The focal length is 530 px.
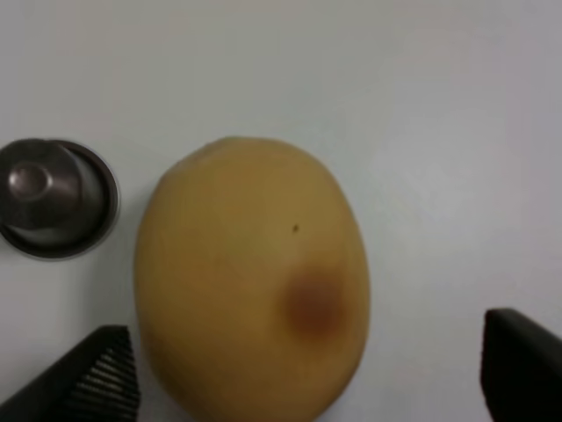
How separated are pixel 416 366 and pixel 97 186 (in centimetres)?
11.8

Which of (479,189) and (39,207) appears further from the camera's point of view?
(479,189)

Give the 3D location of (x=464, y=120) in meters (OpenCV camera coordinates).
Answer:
(0.067, -0.032, 0.195)

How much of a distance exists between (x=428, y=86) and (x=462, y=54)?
1.9 centimetres

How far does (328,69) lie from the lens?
0.189 meters

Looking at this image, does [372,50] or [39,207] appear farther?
[372,50]

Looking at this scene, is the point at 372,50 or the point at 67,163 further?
the point at 372,50

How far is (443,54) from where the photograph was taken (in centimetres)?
19.8

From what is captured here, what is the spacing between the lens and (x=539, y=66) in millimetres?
205

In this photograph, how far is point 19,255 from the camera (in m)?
0.164

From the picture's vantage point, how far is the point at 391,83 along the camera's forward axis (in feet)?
0.632

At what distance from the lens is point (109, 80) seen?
0.578 feet

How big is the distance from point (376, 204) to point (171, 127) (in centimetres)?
7.4

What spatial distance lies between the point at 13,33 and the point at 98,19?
27mm

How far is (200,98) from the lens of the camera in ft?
0.590

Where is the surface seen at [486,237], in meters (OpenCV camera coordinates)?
(0.072, 0.011, 0.189)

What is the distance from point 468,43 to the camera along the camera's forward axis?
0.201 m
